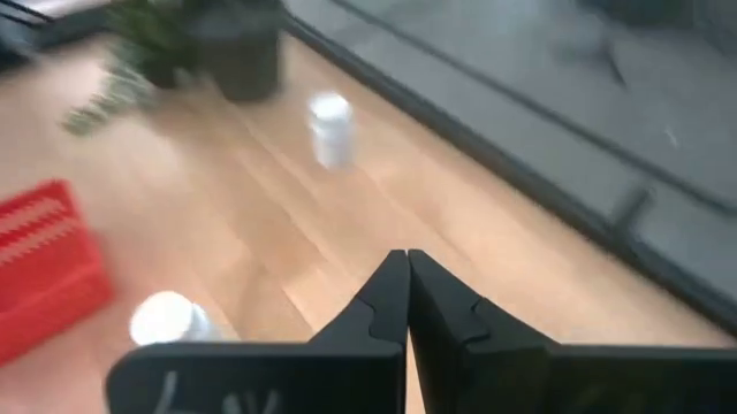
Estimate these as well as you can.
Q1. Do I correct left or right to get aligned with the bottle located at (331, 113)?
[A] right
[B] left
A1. B

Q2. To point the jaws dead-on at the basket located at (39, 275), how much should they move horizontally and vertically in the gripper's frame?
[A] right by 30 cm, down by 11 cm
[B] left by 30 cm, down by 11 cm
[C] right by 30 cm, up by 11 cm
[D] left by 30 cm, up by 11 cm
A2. B

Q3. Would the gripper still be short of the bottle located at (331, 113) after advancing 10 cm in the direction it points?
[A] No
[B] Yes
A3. B

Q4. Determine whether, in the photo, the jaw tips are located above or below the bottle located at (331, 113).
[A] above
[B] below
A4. B

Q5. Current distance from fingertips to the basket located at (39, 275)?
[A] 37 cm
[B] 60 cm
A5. A

